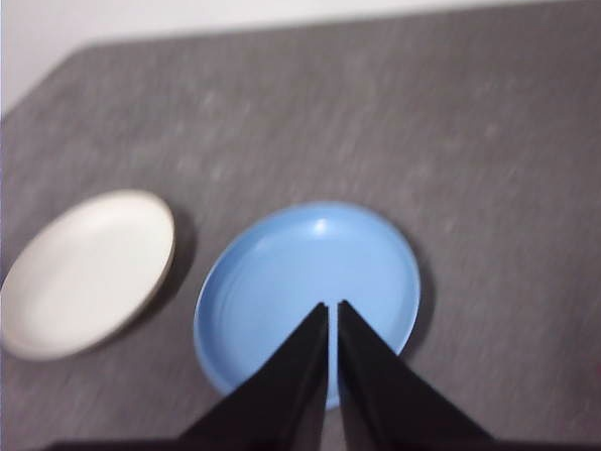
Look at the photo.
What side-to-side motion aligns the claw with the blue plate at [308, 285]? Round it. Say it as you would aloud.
Left two centimetres.

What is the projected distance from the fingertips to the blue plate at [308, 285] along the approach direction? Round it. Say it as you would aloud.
Twenty-six centimetres.

